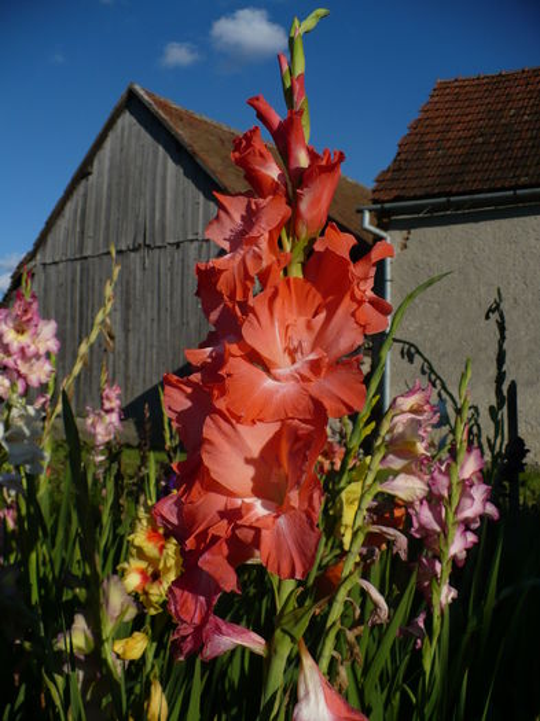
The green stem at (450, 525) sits 5.6 feet from the camera.
